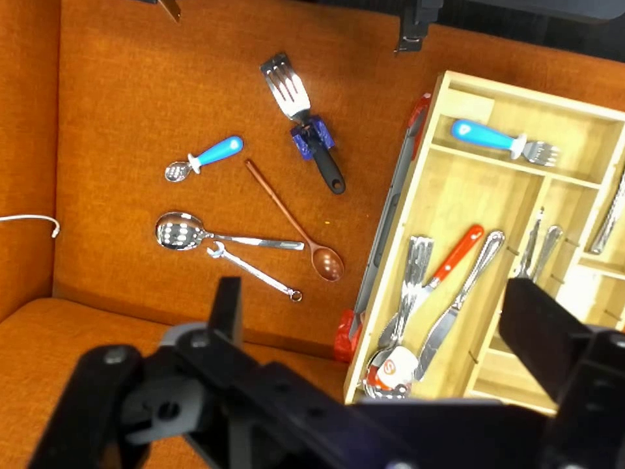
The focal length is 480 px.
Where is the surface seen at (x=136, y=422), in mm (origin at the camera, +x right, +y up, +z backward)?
(-41, -44, -108)

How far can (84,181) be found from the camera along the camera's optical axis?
2.429ft

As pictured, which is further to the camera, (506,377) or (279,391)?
(506,377)

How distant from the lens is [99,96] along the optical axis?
708mm

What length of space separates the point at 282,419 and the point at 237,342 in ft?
0.165

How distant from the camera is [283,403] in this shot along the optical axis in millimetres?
86

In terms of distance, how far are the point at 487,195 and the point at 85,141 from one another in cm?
59.1

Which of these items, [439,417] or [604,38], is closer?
[439,417]

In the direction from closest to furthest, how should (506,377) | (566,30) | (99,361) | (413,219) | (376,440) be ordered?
1. (376,440)
2. (99,361)
3. (413,219)
4. (506,377)
5. (566,30)

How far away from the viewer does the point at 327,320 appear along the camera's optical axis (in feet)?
2.598

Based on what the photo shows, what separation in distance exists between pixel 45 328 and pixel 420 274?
580mm

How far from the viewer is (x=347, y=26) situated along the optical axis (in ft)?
2.272

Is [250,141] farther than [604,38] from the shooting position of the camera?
No

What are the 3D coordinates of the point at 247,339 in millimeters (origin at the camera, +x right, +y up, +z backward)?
(-111, -178, -802)

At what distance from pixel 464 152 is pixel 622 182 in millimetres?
205

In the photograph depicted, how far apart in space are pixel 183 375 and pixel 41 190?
75.2 cm

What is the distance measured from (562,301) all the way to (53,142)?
2.517ft

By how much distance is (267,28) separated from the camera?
0.692 metres

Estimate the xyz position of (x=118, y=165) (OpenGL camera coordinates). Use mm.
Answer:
(-303, 107, -730)

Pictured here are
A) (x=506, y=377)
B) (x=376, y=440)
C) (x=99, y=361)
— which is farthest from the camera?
(x=506, y=377)

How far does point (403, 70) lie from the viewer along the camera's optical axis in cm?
70.4

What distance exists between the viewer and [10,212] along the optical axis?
69.6 centimetres

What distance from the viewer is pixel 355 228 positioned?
75.3 cm
